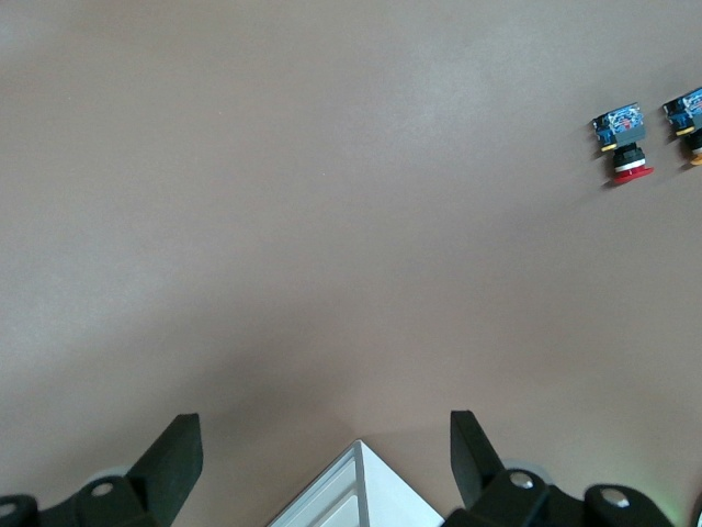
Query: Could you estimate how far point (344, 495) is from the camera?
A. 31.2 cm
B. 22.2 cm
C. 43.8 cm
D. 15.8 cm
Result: C. 43.8 cm
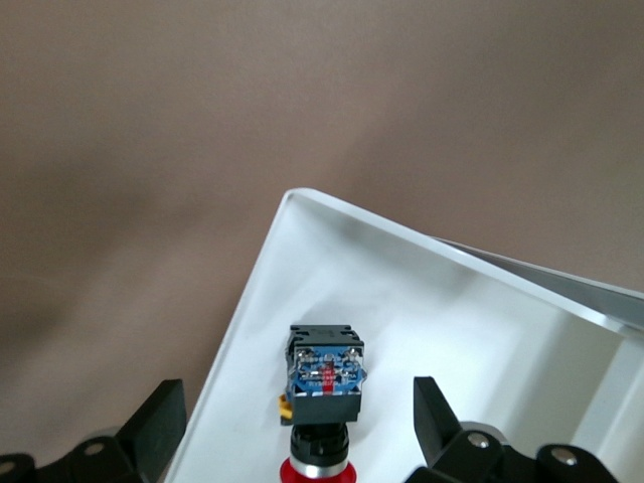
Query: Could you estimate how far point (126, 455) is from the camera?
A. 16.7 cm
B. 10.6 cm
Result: B. 10.6 cm
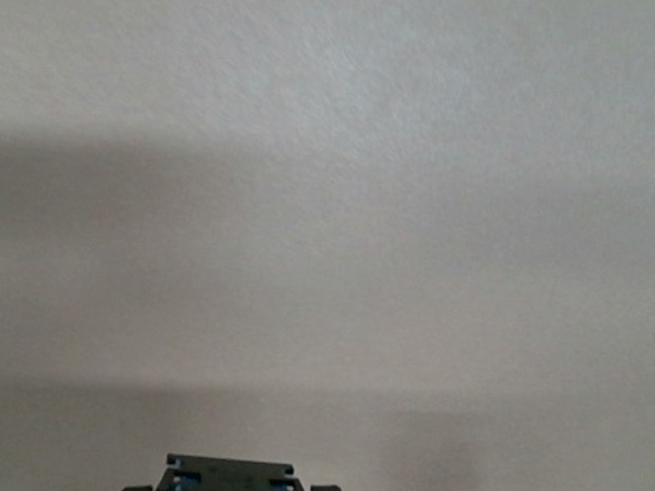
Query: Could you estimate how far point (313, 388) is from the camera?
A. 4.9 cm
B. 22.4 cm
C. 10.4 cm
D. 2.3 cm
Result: B. 22.4 cm
